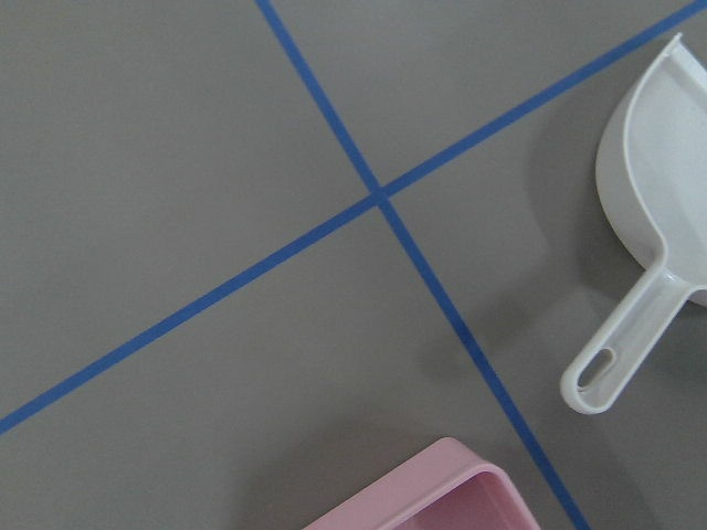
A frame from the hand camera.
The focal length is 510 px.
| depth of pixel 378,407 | 15.2 inches |
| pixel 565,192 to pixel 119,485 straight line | 15.9 inches |
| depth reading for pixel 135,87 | 15.4 inches |
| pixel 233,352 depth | 15.2 inches |
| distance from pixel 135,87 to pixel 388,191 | 8.2 inches |
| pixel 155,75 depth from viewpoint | 15.4 inches |
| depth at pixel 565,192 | 15.7 inches |
